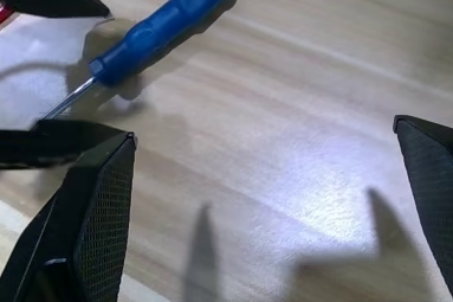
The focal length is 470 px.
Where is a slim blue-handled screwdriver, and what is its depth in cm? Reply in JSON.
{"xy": [150, 30], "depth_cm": 24.2}
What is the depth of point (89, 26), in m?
0.269
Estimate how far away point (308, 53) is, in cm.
24.4
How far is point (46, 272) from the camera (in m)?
0.079
